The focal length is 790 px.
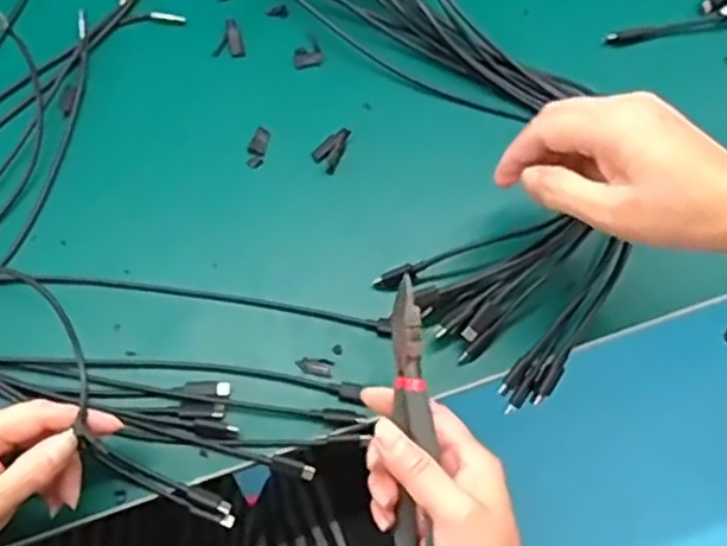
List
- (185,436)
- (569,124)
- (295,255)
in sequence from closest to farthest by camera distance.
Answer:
(569,124), (185,436), (295,255)

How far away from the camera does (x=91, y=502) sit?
17.75 inches

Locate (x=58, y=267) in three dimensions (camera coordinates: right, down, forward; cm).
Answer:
(-19.8, -0.4, 50.3)

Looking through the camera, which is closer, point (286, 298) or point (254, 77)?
point (286, 298)

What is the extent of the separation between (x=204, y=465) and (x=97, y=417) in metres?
0.09

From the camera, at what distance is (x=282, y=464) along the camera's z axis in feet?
1.53

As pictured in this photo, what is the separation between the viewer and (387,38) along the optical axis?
55.8 centimetres

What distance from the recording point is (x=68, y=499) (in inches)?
16.29

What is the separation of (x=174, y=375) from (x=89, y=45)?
0.797 feet

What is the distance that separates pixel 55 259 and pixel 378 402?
0.776 ft

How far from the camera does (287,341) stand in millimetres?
498

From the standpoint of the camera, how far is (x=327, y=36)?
1.853ft

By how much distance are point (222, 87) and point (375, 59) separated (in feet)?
0.35

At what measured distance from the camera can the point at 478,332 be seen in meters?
0.49

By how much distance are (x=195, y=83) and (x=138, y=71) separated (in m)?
0.04

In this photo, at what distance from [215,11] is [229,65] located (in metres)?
0.04

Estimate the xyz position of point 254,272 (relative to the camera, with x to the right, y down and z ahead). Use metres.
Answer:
(-0.071, 0.000, 0.510)

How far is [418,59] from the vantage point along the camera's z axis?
557 mm

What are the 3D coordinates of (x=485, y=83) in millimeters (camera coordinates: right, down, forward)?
(82, -128, 555)

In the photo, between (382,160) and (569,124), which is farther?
(382,160)

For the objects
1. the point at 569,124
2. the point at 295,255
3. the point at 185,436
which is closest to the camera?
the point at 569,124

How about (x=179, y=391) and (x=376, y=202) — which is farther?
(x=376, y=202)

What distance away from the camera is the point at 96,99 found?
54.4 cm
